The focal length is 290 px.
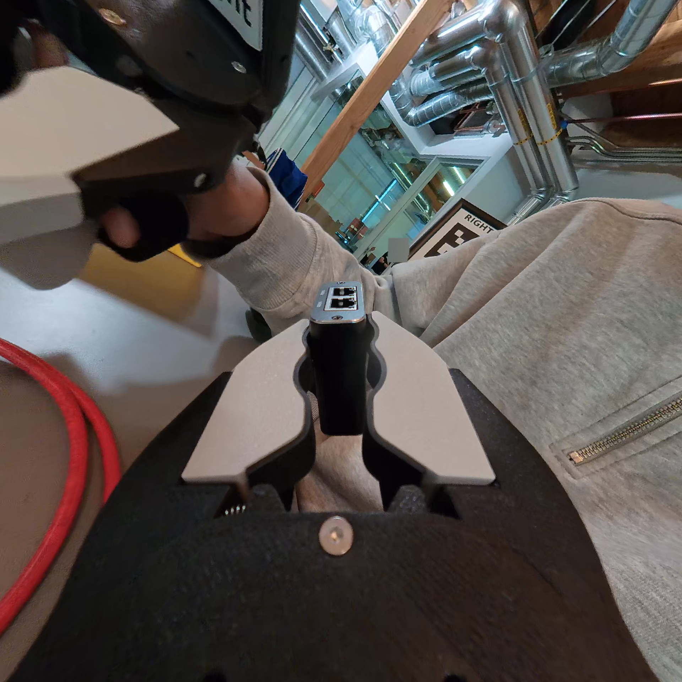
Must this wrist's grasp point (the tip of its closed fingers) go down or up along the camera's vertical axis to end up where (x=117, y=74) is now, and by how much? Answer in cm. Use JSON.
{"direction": "up", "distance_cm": 8.1}

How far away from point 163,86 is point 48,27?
3.9cm

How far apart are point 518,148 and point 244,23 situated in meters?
3.292

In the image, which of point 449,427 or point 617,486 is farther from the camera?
point 617,486

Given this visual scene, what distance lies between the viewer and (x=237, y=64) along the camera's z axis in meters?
0.118

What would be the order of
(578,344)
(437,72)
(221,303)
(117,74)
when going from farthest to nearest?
(437,72), (221,303), (578,344), (117,74)

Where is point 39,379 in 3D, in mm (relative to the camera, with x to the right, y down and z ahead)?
(-137, 18, 131)

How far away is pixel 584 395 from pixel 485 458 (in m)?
0.203

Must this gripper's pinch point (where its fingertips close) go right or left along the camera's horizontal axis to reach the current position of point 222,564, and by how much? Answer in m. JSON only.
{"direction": "left", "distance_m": 0.018}

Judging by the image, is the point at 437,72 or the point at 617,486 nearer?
the point at 617,486

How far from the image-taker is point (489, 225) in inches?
33.53

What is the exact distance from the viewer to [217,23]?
0.391 ft

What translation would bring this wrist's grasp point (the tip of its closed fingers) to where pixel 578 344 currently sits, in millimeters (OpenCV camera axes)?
(190, 12, 83)

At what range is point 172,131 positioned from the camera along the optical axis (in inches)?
3.57

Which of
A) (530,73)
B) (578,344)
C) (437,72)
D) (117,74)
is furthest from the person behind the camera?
(437,72)

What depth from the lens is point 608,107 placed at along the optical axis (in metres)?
2.563

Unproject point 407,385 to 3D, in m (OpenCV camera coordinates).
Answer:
(0.020, 0.014, 0.088)

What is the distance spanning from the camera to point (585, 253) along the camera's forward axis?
25.4 cm

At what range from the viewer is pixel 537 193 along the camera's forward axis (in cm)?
281.2

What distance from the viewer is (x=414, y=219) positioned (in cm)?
452.6

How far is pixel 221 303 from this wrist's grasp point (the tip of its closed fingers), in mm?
229

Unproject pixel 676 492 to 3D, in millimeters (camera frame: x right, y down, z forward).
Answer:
(190, 85, 162)

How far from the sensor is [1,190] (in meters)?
0.062

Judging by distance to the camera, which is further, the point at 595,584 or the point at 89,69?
the point at 89,69

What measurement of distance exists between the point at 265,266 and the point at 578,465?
26.3 cm

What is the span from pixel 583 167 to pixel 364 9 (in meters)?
2.941

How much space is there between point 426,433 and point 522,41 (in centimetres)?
286.9
